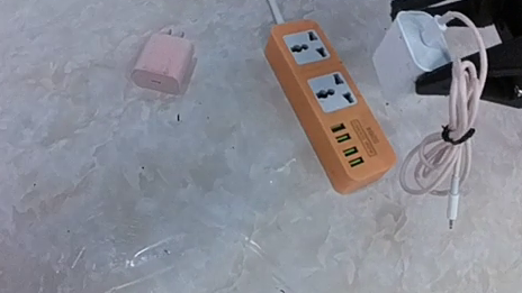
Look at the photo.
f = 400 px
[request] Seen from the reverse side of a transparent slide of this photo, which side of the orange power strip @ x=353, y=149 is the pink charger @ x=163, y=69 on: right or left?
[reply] right
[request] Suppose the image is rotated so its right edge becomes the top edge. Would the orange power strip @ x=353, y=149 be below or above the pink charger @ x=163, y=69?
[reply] above
